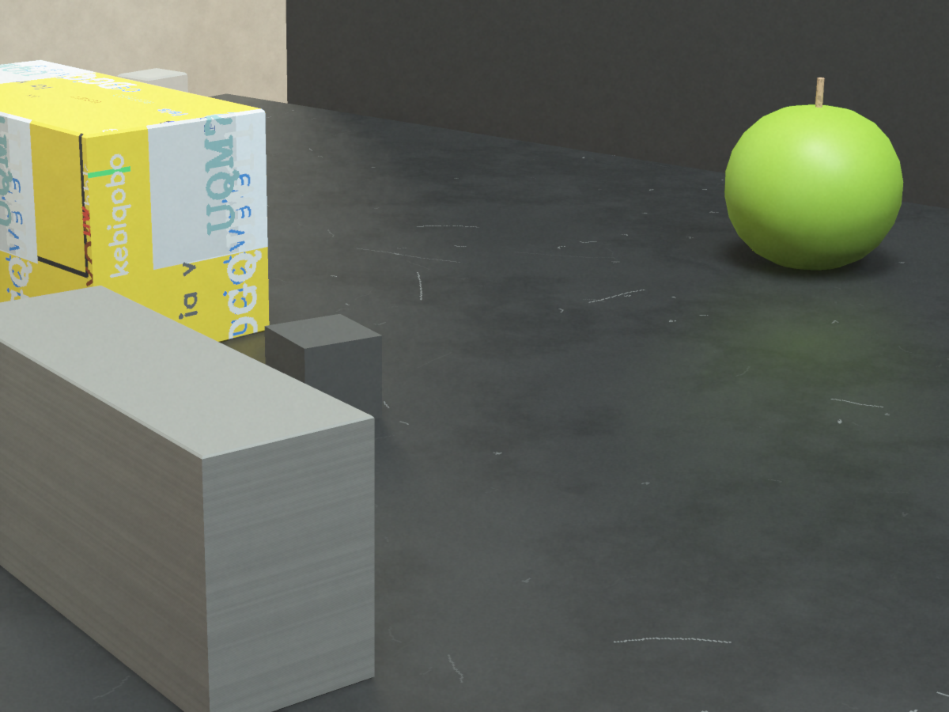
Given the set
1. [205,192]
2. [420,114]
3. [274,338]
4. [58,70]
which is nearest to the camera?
[274,338]

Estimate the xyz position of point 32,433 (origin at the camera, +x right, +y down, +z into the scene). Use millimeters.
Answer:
(-91, 16, 380)

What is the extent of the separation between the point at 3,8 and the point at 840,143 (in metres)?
3.439

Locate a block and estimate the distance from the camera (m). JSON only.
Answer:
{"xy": [330, 358], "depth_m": 0.491}

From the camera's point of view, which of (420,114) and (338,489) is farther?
(420,114)

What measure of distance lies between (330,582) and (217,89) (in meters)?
4.018

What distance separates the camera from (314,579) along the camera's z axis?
345mm

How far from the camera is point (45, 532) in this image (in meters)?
0.384

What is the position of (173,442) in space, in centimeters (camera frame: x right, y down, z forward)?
(-5.4, 1.6, 33.0)

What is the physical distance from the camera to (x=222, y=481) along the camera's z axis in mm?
327

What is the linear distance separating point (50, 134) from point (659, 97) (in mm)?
432

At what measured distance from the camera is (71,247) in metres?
0.532

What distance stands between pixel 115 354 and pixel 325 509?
0.064 metres

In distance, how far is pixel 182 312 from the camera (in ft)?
1.814

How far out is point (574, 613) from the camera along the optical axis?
0.390 metres

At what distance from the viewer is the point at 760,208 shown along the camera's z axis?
63.7 cm

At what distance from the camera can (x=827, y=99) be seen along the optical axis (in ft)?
2.770

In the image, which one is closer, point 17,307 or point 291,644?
point 291,644
